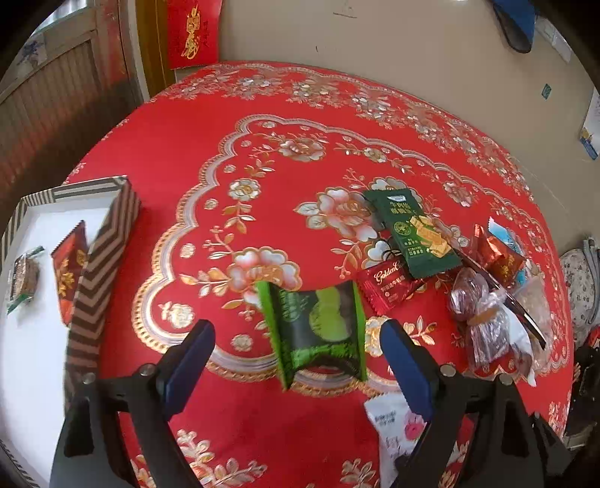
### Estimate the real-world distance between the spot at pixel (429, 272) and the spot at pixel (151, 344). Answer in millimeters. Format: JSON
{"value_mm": 196}

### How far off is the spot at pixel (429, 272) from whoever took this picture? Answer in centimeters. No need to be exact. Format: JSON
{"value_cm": 15}

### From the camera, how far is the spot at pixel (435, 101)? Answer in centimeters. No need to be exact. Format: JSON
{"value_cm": 40}

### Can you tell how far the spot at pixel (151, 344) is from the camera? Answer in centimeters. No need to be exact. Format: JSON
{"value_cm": 12}

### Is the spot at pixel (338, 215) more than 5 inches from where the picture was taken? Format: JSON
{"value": true}

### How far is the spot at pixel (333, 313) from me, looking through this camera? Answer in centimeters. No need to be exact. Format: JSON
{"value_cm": 12}

